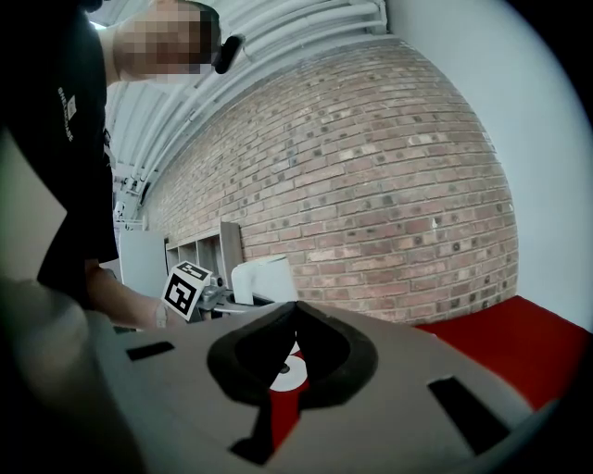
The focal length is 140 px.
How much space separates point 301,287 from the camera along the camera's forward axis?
2.080ft

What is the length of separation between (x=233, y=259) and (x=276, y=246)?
24.8 cm

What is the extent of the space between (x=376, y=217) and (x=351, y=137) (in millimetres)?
381

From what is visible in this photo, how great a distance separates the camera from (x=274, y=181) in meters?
0.695

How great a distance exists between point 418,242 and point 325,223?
1.256 ft

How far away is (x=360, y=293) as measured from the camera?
52.5 cm

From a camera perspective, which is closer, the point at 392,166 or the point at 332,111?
the point at 392,166

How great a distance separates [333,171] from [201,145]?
1.284m

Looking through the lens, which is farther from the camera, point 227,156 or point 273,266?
point 227,156

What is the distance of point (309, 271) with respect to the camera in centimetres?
61.8

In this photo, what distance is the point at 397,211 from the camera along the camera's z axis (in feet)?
1.540

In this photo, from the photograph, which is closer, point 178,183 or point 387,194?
point 387,194

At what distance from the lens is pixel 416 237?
43.9 centimetres

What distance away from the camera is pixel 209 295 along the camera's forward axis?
0.198 m

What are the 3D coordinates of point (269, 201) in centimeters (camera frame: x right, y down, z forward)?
(-13.7, -17.9, 70.8)

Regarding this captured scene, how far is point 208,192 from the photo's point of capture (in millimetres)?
938

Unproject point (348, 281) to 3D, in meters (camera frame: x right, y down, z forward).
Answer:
(0.222, 0.193, 0.547)

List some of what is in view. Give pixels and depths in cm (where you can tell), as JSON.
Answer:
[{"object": "white round disc", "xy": [283, 367]}, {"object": "kettle", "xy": [263, 275], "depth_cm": 27.7}]
